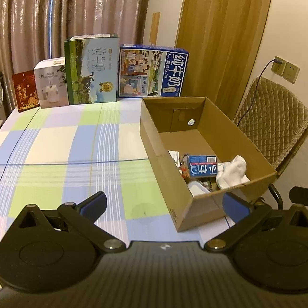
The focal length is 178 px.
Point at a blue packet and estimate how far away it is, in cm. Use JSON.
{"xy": [203, 166], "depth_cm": 40.6}
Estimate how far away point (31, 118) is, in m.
0.510
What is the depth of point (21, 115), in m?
0.516
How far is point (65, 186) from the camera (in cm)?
35.6
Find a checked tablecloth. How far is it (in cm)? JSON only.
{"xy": [51, 151], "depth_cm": 42.3}
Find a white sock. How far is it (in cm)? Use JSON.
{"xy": [232, 172], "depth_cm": 37.4}
